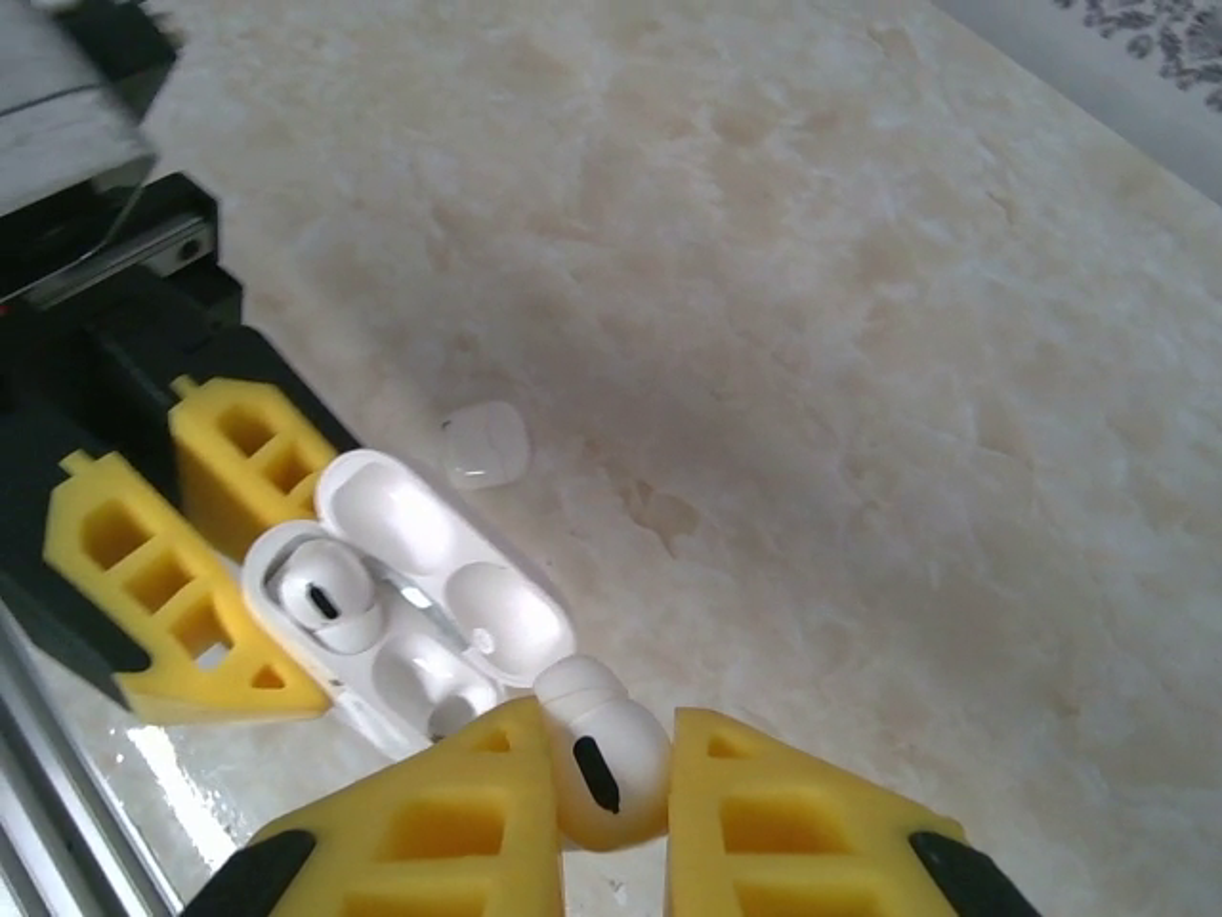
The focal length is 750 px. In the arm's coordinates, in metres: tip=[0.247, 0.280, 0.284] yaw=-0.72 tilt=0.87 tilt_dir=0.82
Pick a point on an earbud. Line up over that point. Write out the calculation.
Earbud: at (608, 744)
Spot straight below the gripper: (616, 750)
Error right in the image ≈ -0.002 m
Error up in the image ≈ -0.001 m
Image right, in the arm's axes = (cos(yaw), sin(yaw)) = (cos(-0.72), sin(-0.72)) = (0.752, -0.659)
Image up, in the arm's axes = (-sin(yaw), cos(yaw)) = (0.659, 0.752)
Move = error right * image right + error up * image up = -0.002 * (0.752, -0.659) + (-0.001) * (0.659, 0.752) = (-0.002, 0.001) m
New position = tip + move = (0.247, 0.280) + (-0.002, 0.001) = (0.245, 0.281) m
Length of the move = sqrt((-0.002)^2 + 0.001^2) = 0.002 m
Lined up before the move (within 0.02 m)? 0.002 < 0.02, so yes
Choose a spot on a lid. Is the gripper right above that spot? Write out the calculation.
Lid: at (371, 497)
Spot straight below the gripper: (616, 750)
Error right in the image ≈ -0.046 m
Error up in the image ≈ 0.048 m
Image right, in the arm's axes = (cos(yaw), sin(yaw)) = (cos(-0.72), sin(-0.72)) = (0.752, -0.659)
Image up, in the arm's axes = (-sin(yaw), cos(yaw)) = (0.659, 0.752)
Move = error right * image right + error up * image up = -0.046 * (0.752, -0.659) + 0.048 * (0.659, 0.752) = (-0.003, 0.066) m
New position = tip + move = (0.247, 0.280) + (-0.003, 0.066) = (0.244, 0.346) m
Length of the move = sqrt((-0.003)^2 + 0.066^2) = 0.066 m
Lined up (within 0.02 m)? 0.066 >= 0.02, so no
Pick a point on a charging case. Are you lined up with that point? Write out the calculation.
Charging case: at (472, 625)
Spot straight below the gripper: (616, 750)
Error right in the image ≈ -0.027 m
Error up in the image ≈ 0.026 m
Image right, in the arm's axes = (cos(yaw), sin(yaw)) = (cos(-0.72), sin(-0.72)) = (0.752, -0.659)
Image up, in the arm's axes = (-sin(yaw), cos(yaw)) = (0.659, 0.752)
Move = error right * image right + error up * image up = -0.027 * (0.752, -0.659) + 0.026 * (0.659, 0.752) = (-0.003, 0.037) m
New position = tip + move = (0.247, 0.280) + (-0.003, 0.037) = (0.244, 0.317) m
Length of the move = sqrt((-0.003)^2 + 0.037^2) = 0.037 m
Lined up (within 0.02 m)? 0.037 >= 0.02, so no
